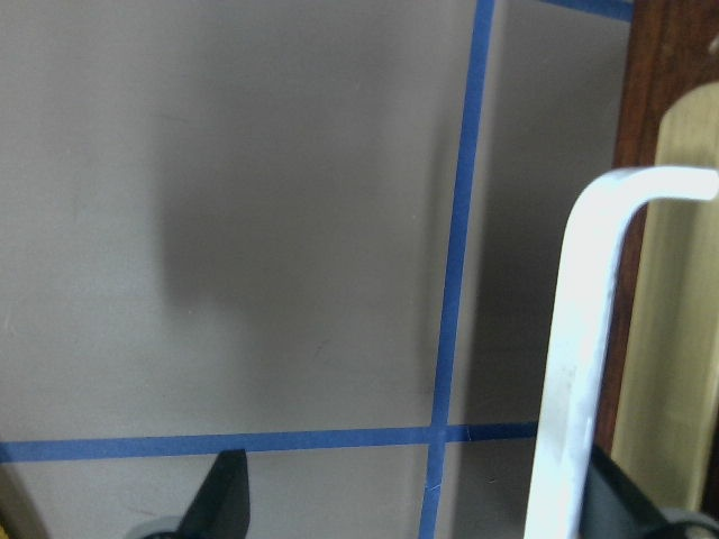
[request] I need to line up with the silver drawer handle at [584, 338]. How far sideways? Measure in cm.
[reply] right: 4.4
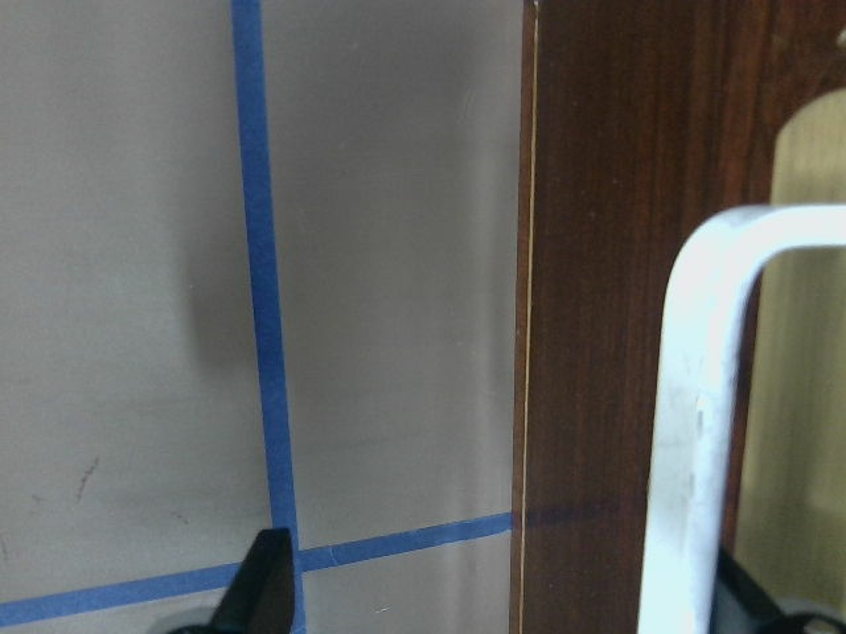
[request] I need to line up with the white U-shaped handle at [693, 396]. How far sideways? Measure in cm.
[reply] right: 4.1
